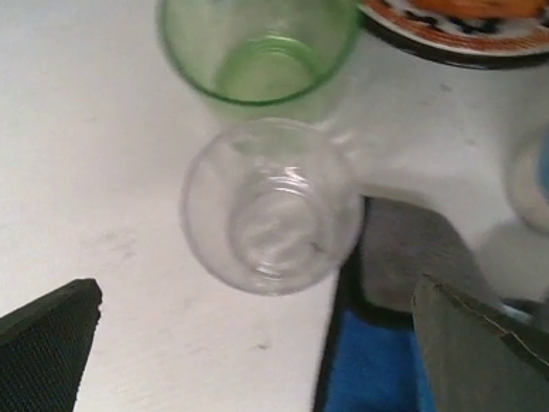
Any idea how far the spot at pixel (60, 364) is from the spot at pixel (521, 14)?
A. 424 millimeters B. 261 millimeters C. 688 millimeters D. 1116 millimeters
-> B.
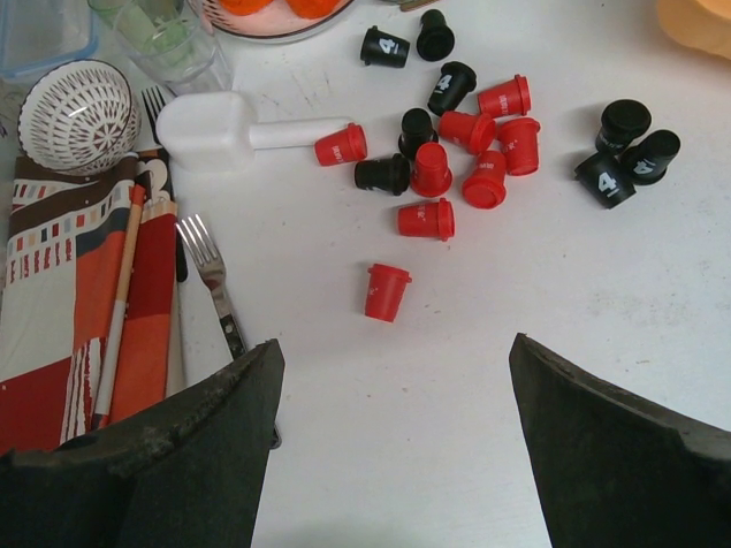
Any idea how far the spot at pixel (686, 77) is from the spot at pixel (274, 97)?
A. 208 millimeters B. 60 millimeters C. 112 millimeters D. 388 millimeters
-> D.
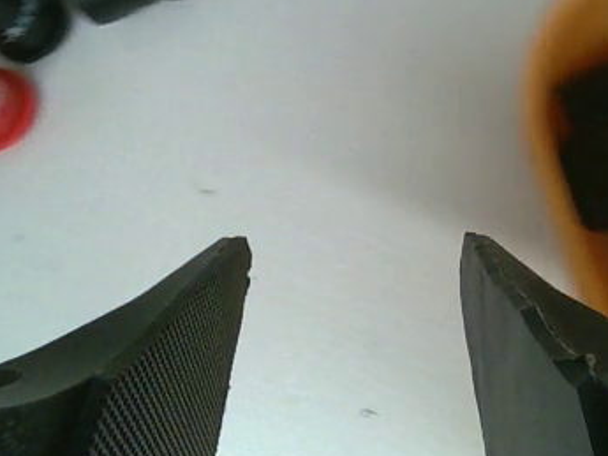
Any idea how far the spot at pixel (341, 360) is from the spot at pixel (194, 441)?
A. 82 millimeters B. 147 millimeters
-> B.
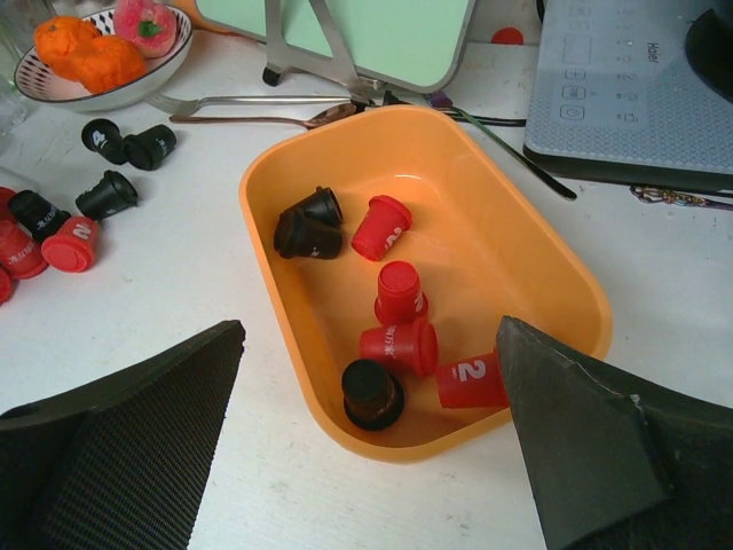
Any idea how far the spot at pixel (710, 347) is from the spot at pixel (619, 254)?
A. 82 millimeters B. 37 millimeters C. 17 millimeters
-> A.
